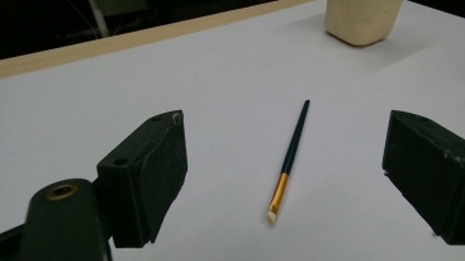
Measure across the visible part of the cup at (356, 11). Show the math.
Real size ≈ 10.1 cm
Edges: (326, 11), (398, 11)
Size in pixels = 398 - 326 = 72 px
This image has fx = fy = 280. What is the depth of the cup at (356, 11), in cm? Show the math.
Depth = focal length × real size / size in pixels = 280 × 10.1 / 72 = 39.3 cm
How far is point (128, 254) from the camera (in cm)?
17.4
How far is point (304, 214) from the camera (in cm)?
20.2
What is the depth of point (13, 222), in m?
0.185
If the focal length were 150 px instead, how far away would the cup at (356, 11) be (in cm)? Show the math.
Depth = focal length × real size / size in pixels = 150 × 10.1 / 72 = 21.0 cm
